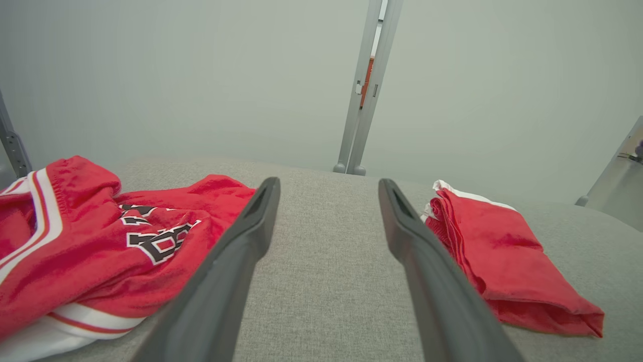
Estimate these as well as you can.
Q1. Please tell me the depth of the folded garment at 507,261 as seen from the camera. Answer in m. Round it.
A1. approximately 0.25 meters

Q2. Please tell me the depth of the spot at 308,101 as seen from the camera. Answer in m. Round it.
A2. approximately 0.71 meters

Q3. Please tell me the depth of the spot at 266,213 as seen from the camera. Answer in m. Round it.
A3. approximately 0.08 meters

